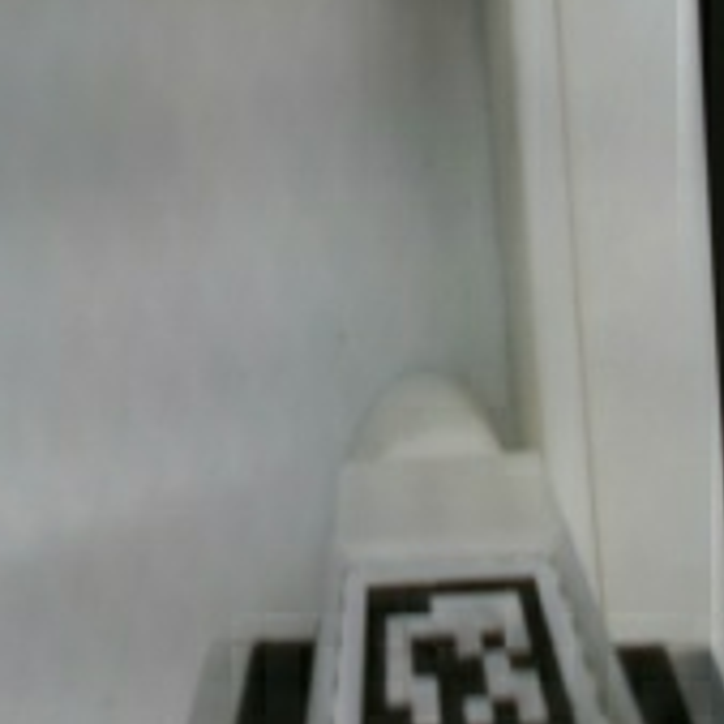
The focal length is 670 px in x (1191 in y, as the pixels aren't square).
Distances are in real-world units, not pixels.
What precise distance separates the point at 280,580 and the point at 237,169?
0.149ft

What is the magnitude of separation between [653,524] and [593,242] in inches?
1.07

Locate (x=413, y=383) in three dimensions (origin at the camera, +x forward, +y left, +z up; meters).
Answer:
(0.129, -0.010, -0.002)

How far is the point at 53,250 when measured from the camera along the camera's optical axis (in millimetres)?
129

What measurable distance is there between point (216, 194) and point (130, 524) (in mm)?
40

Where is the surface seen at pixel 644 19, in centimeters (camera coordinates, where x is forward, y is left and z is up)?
(9.6, -4.1, 2.8)

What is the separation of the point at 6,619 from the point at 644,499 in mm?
118

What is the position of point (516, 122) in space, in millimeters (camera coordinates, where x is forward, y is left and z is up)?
(99, -23, 20)

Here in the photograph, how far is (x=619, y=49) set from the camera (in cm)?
9.6

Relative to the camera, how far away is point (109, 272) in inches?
5.07

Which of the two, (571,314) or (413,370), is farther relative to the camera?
(413,370)

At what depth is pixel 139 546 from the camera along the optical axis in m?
0.134

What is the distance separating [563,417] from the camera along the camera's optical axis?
0.103 metres

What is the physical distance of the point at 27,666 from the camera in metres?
0.137

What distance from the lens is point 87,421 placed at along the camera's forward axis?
0.132 metres

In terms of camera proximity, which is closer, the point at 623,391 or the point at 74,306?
the point at 623,391

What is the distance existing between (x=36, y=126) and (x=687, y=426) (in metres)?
0.115

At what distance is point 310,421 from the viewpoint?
13.1cm

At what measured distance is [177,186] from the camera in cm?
12.7

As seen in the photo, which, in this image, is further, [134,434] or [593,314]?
[134,434]
